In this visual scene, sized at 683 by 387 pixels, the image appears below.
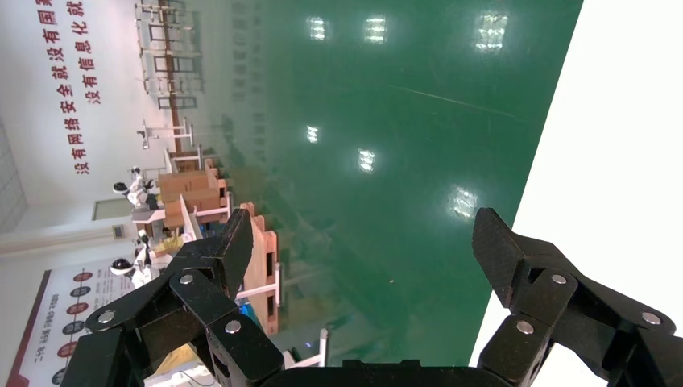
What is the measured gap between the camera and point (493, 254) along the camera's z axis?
0.14m

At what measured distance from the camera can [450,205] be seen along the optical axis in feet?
1.25

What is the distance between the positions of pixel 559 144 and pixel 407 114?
0.592ft

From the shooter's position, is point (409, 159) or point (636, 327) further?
point (409, 159)

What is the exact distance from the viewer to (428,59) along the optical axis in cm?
37.1

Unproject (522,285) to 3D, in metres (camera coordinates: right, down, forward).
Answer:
(0.062, 0.030, 0.119)

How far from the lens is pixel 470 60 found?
12.82 inches

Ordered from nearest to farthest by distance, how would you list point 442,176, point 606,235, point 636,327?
point 636,327, point 606,235, point 442,176

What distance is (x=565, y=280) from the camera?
10.3 cm

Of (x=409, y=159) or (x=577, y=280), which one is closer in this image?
(x=577, y=280)

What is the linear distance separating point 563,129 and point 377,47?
25.8cm

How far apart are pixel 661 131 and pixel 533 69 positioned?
9.7 cm

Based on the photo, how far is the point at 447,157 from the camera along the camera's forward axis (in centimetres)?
37.0

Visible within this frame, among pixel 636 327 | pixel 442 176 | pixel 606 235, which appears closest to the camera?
pixel 636 327

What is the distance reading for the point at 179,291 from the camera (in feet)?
0.33

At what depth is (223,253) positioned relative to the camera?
123 mm

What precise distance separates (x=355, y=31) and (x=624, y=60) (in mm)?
334

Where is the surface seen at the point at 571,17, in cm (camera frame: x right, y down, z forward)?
(16.4, -12.9, 24.8)

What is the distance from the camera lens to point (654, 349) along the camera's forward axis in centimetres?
7.9

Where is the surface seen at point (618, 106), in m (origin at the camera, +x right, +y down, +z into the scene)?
(0.185, -0.061, 0.233)

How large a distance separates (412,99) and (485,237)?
0.938 ft

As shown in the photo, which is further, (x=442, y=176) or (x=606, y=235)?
(x=442, y=176)

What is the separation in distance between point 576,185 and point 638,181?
0.124 feet
